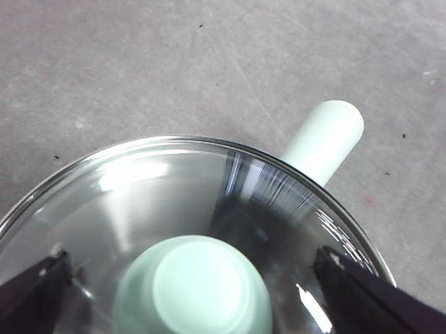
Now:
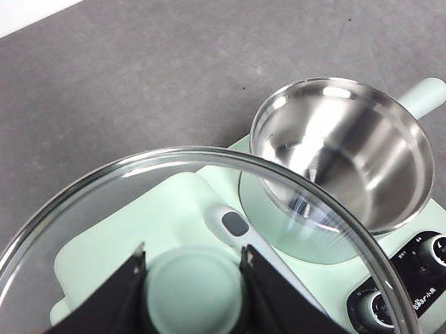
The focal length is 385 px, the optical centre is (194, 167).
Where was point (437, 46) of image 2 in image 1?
[319, 41]
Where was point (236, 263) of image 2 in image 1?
moved
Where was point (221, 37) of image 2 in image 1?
[13, 82]
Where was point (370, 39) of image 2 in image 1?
[233, 47]
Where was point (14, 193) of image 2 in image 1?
out of view
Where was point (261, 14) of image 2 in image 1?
[74, 37]
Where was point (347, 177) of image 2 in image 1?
hidden
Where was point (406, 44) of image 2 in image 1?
[280, 46]
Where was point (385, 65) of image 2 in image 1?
[260, 79]
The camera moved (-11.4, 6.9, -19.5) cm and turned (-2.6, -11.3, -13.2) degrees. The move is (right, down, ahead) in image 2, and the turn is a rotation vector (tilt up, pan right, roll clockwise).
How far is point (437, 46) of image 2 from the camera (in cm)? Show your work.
In image 1: (319, 41)
Lens distortion: small
Without the rotation = (319, 41) rotated by (2.6, 11.3, 13.2) degrees = (444, 53)
Parallax in x = 444 - 437 = 7 px, too small to triangulate
Depth by eye ≈ 59.1 cm
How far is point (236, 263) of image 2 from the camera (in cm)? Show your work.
In image 1: it moved, so can't triangulate
Depth by eye ≈ 10.8 cm
